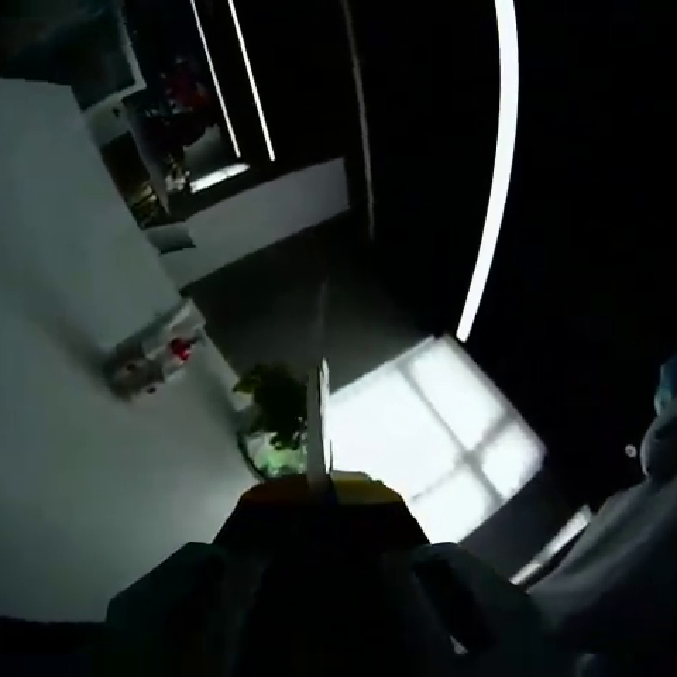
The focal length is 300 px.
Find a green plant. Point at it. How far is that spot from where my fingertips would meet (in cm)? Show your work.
Where the fingertips would meet: pixel (318, 453), depth ≈ 12.4 cm
Green plant: pixel (277, 391), depth ≈ 113.2 cm
Forward = object depth - fingertip depth = 113.2 - 12.4 = 100.8 cm
Right of the fingertips ≈ -17.8 cm
Down from the fingertips ≈ 15.5 cm
Total distance = √(forward² + right² + down²) = √(100.8² + (-17.8)² + 15.5²) = 103.5 cm
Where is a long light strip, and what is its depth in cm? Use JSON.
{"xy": [492, 224], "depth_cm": 161.0}
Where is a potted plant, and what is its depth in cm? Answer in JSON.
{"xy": [272, 430], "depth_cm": 107.7}
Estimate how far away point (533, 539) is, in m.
1.68
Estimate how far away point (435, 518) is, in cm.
202.3
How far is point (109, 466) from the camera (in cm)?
27.6
